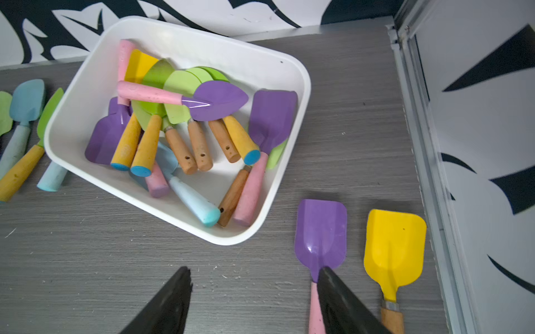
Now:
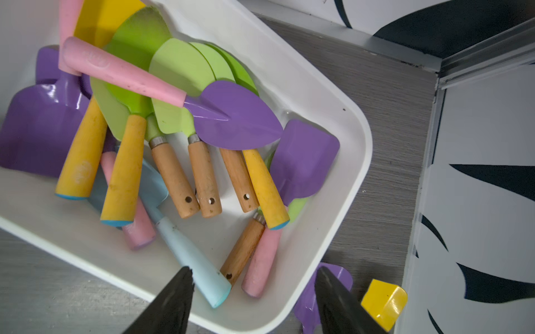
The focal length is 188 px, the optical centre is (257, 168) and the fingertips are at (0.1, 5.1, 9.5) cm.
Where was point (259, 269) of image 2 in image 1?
[243, 199]
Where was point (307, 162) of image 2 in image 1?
[278, 119]
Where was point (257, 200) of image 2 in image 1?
[234, 146]
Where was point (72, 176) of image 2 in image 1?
[119, 153]
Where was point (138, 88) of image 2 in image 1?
[153, 97]
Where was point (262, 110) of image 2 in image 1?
[232, 89]
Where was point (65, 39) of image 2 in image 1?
[118, 81]
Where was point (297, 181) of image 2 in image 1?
[272, 135]
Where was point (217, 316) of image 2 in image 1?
[207, 229]
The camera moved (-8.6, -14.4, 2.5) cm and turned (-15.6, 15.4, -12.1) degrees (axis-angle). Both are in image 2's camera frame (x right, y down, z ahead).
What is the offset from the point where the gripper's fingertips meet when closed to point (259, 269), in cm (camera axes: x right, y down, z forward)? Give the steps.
Match in image 1: (243, 199)
Lens distortion: small
Corrected for the turn = (243, 199) rotated by (15.6, -15.4, 12.1) degrees = (189, 138)
Disparity in y = 138 - 269 = -131 px
Pixels from centre = 138 - 168 = -30 px
Depth = (focal length · move down - pixels from centre · move ahead) / disparity = (188 · (-14.4) - (-30) · 2.5) / (-131) = (-2707.2 - (-75)) / (-131) = -2632.2 / (-131) = 20.1 cm
Right of the camera ≈ 0.2 cm
Down from the camera ≈ 10.1 cm
Offset = (right, down, depth) - fingertips = (0.2, 10.1, 20.1) - (0.1, 5.1, 9.5) = (0.1, 5.0, 10.6) cm
Between the fingers? no
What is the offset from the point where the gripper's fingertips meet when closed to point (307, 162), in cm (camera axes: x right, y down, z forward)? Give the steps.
Match in image 1: (278, 119)
Lens distortion: small
Corrected for the turn = (278, 119) rotated by (15.6, -15.4, 12.1) degrees = (244, 60)
Disparity in y = 60 - 162 = -102 px
Pixels from centre = 60 - 168 = -108 px
Depth = (focal length · move down - pixels from centre · move ahead) / disparity = (188 · (-14.4) - (-108) · 2.5) / (-102) = (-2707.2 - (-270)) / (-102) = -2437.2 / (-102) = 23.9 cm
Right of the camera ≈ 6.3 cm
Down from the camera ≈ -0.6 cm
Offset = (right, down, depth) - fingertips = (6.3, -0.6, 23.9) - (0.1, 5.1, 9.5) = (6.2, -5.7, 14.4) cm
Between the fingers? no
